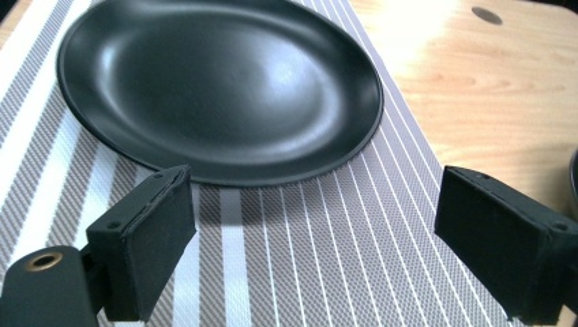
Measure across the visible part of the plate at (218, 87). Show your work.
Real span: about 19.4 cm
Edges: (63, 93), (382, 93)
Apparent span = 382 - 63 = 319 px
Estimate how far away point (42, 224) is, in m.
0.139
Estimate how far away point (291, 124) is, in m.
0.213
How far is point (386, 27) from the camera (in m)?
0.341
